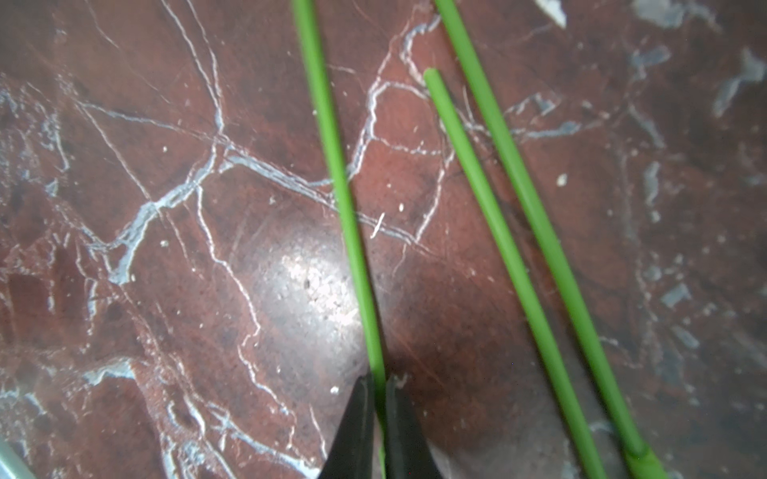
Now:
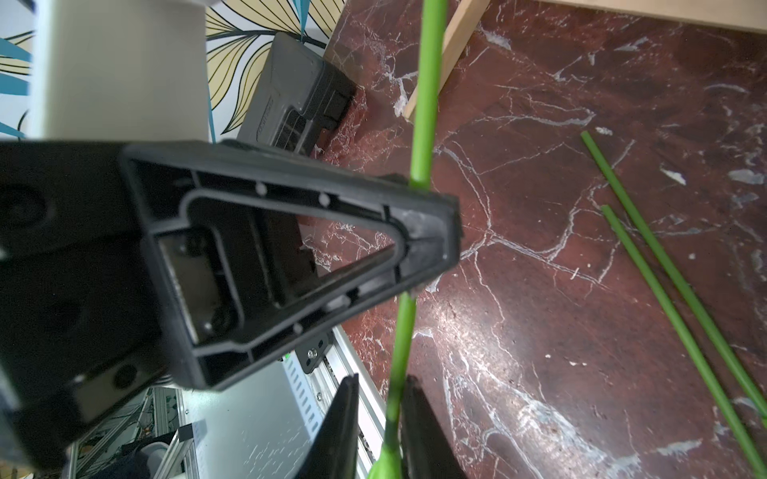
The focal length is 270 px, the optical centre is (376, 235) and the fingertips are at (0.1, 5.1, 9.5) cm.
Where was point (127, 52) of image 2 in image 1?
out of view
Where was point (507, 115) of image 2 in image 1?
out of view
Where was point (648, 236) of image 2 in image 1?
[503, 140]
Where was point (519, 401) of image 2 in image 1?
[291, 474]
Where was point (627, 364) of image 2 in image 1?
[454, 388]
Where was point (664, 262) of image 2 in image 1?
[523, 193]
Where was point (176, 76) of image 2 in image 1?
out of view
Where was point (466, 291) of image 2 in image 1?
[187, 277]
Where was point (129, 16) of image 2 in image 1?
out of view
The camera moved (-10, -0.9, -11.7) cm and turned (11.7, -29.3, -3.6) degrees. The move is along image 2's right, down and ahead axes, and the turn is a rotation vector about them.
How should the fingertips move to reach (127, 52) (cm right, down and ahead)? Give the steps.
Match in image 1: out of view, so can't triangulate
Depth by eye ≈ 7.8 cm
Right of the camera ≈ -7.2 cm
Down from the camera ≈ -5.0 cm
From the fingertips = (right, down, depth) − fingertips = (-7.2, -5.0, 7.8) − (0.1, 5.1, 9.5) = (-7.3, -10.1, -1.7) cm
Would the fingertips close on that exact spot? no
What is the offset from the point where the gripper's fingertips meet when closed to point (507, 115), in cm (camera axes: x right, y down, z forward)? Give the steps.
Match in image 1: out of view, so can't triangulate
Depth by eye ≈ 24.3 cm
Right of the camera ≈ 11.8 cm
Down from the camera ≈ -10.1 cm
From the fingertips = (right, down, depth) − fingertips = (11.8, -10.1, 24.3) − (0.1, 5.1, 9.5) = (11.7, -15.2, 14.8) cm
Would the fingertips close on that exact spot? no
